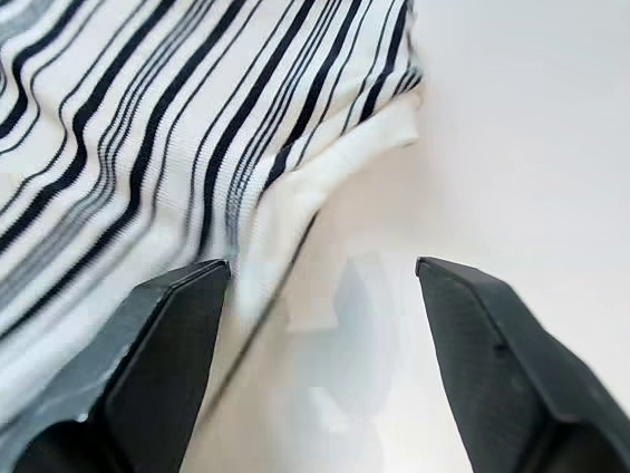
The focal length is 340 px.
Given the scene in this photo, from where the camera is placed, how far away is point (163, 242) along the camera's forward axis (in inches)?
4.07

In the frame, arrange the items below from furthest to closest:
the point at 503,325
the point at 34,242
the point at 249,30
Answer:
the point at 249,30
the point at 34,242
the point at 503,325

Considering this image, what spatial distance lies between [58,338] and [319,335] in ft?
0.222

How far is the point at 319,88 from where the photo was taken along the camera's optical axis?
125mm

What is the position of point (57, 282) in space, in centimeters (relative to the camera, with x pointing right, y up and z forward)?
(-6.5, -1.2, 8.8)

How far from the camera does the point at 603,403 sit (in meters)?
0.050

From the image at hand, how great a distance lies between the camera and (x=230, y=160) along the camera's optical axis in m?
0.111

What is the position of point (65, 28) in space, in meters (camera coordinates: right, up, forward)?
(-0.077, 0.064, 0.108)

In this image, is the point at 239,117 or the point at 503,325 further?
the point at 239,117

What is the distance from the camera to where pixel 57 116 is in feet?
0.343

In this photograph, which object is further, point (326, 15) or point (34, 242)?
point (326, 15)

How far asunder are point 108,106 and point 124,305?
7.1 centimetres

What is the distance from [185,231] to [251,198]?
2.3 cm

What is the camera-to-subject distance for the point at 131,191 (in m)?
0.106

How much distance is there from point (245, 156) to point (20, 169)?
2.48 inches

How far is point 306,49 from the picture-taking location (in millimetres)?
130

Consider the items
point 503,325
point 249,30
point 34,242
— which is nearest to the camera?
point 503,325

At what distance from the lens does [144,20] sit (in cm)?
11.5

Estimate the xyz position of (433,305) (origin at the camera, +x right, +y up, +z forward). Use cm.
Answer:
(3.3, -1.9, 9.3)

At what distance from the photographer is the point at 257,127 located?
0.382 feet

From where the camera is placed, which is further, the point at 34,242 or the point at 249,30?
the point at 249,30

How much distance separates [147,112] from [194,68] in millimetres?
22

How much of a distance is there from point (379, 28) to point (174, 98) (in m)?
0.088
